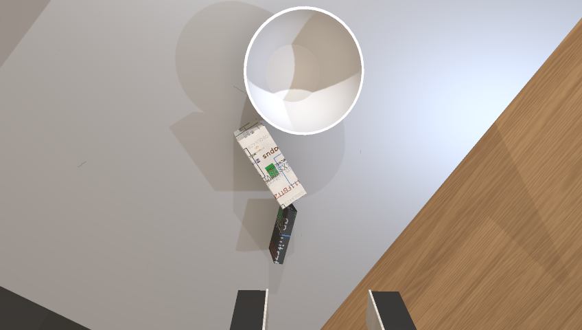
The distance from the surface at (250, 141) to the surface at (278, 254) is 14.0 cm.
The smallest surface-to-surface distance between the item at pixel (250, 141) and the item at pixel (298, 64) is 0.4 cm.
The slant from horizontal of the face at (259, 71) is 51 deg.
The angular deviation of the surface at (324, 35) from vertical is 30 deg.
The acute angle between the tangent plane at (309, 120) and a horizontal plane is 65 deg.
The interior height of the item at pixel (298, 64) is 5.5 cm.
